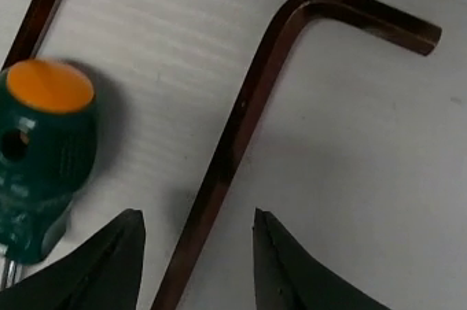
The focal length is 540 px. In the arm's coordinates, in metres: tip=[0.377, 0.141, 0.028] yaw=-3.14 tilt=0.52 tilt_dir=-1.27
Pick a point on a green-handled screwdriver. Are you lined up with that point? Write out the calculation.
Green-handled screwdriver: at (35, 132)
Going straight down, the gripper lands at: (208, 198)
Error right in the image ≈ -0.038 m
Error up in the image ≈ 0.029 m
Image right, in the arm's axes = (cos(yaw), sin(yaw)) = (cos(-3.14), sin(-3.14)) = (-1.000, -0.002)
Image up, in the arm's axes = (-sin(yaw), cos(yaw)) = (0.002, -1.000)
Move = error right × image right + error up × image up = -0.038 × (-1.000, -0.002) + 0.029 × (0.002, -1.000) = (0.038, -0.029) m
New position = tip + move = (0.377, 0.141) + (0.038, -0.029) = (0.415, 0.112) m
Distance to move = √(0.038² + (-0.029)²) = 0.048 m
Lined up (within 0.02 m)? 0.048 ≥ 0.02, so no
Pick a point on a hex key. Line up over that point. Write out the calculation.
Hex key: at (352, 8)
Going straight down, the gripper lands at: (208, 198)
Error right in the image ≈ 0.037 m
Error up in the image ≈ 0.057 m
Image right, in the arm's axes = (cos(yaw), sin(yaw)) = (cos(-3.14), sin(-3.14)) = (-1.000, -0.002)
Image up, in the arm's axes = (-sin(yaw), cos(yaw)) = (0.002, -1.000)
Move = error right × image right + error up × image up = 0.037 × (-1.000, -0.002) + 0.057 × (0.002, -1.000) = (-0.037, -0.057) m
New position = tip + move = (0.377, 0.141) + (-0.037, -0.057) = (0.340, 0.084) m
Distance to move = √((-0.037)² + (-0.057)²) = 0.068 m
Lined up before the move (within 0.02 m)? 0.068 ≥ 0.02, so no
